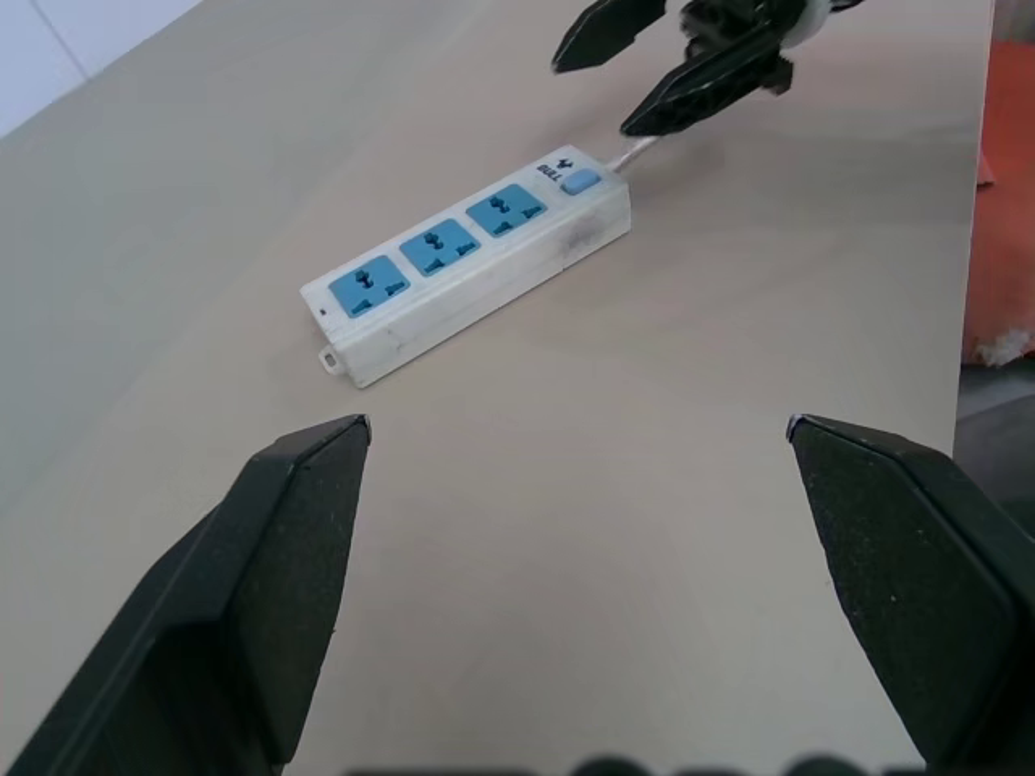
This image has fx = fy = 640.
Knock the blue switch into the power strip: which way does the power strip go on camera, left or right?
left

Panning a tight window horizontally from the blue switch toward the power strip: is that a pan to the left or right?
left

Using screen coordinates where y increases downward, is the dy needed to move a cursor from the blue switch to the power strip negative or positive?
positive

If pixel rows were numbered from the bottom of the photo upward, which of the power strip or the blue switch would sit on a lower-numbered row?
the power strip

